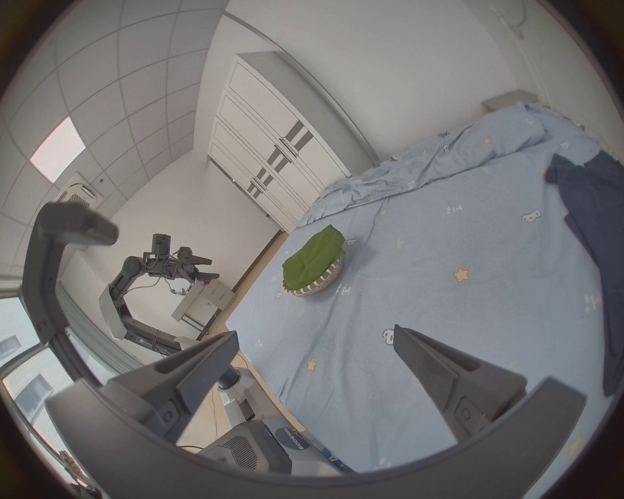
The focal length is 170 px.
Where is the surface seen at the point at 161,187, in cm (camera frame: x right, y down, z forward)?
(-310.1, -128.9, 265.3)

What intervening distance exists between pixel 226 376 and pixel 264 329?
26.2cm

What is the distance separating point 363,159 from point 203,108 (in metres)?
2.707

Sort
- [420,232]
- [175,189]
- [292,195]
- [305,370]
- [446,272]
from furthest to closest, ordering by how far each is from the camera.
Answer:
[175,189] → [292,195] → [420,232] → [305,370] → [446,272]

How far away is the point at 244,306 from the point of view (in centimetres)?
103.2

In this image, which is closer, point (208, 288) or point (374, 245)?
point (374, 245)

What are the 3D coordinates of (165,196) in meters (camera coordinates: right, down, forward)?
(-2.989, -1.089, 2.701)

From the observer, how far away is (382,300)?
0.403 m

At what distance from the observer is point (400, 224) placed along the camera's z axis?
21.61 inches

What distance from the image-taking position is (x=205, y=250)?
3081mm

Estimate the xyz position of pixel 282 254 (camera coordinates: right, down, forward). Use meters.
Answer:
(-0.208, 0.032, 1.235)

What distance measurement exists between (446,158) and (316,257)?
66.5 cm

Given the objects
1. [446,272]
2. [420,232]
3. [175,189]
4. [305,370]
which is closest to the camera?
[446,272]

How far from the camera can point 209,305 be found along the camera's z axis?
2992 mm

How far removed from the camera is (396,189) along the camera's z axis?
0.704 meters

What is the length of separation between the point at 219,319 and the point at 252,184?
2698 millimetres

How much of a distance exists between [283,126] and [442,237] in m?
1.526

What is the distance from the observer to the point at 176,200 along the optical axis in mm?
2823

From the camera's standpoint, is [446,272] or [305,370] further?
[305,370]

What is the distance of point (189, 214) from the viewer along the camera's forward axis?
2964 millimetres

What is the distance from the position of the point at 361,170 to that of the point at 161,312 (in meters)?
3.902

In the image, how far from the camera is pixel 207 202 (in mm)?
3166

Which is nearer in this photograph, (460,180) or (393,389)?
(393,389)
